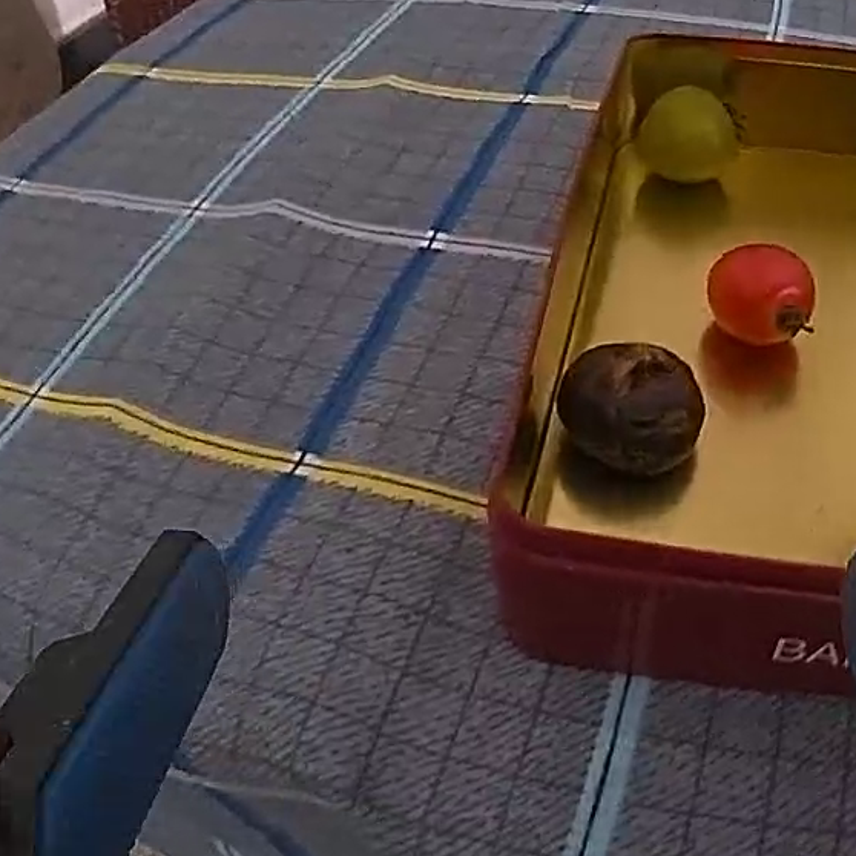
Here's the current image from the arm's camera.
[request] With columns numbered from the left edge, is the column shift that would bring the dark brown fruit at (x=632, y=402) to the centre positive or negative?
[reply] negative
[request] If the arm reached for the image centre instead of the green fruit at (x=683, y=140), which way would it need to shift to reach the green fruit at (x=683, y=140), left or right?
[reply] right
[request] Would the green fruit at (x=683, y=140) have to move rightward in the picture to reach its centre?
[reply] no
